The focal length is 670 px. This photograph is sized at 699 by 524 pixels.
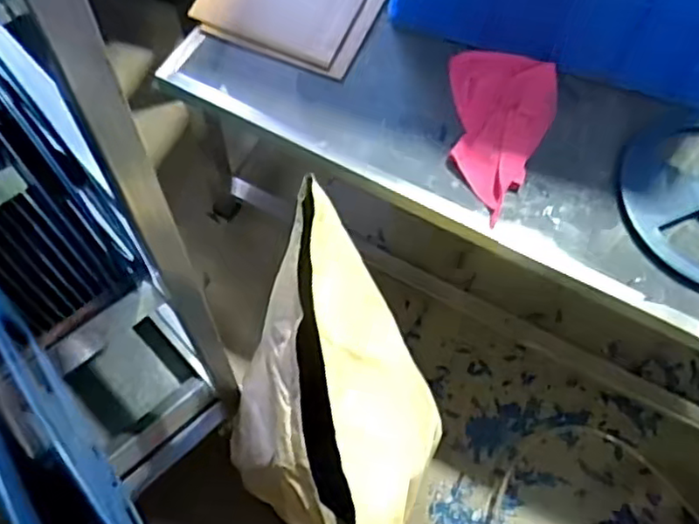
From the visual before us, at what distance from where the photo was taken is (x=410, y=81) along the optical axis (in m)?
1.061

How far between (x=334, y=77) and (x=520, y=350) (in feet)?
2.150

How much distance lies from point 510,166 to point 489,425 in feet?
1.768

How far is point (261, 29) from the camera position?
1076 millimetres

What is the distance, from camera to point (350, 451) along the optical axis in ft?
2.513

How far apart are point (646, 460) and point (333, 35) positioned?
0.972 meters

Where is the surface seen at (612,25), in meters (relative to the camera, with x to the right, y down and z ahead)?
(0.377, -0.338, 0.939)

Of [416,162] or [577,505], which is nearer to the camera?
[416,162]

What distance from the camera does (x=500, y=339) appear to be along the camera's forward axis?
1.341 metres

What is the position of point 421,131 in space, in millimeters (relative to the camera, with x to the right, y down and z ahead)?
(112, -203, 1032)

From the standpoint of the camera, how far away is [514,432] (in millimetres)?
1259

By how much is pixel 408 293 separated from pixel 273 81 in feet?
1.690

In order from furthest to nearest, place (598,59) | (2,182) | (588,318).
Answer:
(588,318) > (598,59) > (2,182)

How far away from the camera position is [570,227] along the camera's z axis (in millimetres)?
954

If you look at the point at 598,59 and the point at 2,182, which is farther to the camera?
the point at 598,59

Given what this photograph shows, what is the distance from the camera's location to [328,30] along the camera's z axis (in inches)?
42.65

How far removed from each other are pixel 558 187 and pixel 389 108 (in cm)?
28.9

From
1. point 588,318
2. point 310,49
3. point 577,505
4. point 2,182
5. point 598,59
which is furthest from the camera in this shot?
point 588,318

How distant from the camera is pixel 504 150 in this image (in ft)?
3.206

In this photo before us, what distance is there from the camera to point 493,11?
3.332ft

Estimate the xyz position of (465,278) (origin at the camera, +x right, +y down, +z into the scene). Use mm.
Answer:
(245, 34, 1404)

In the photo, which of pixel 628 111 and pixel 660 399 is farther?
pixel 660 399

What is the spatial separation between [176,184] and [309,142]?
1.353 ft
